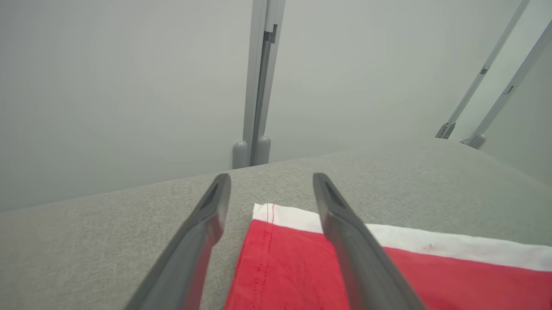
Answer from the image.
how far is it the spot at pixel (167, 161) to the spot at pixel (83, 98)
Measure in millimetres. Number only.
188
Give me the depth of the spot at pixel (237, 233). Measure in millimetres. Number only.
174
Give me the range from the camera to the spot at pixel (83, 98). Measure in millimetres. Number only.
342
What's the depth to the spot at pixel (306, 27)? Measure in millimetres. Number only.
462
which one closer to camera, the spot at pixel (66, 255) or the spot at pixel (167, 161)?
spot at pixel (66, 255)
